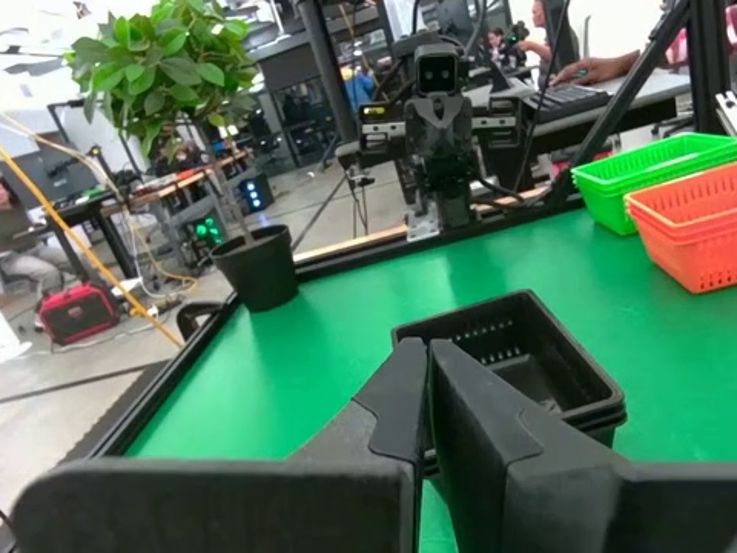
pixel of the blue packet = not found
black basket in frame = yes
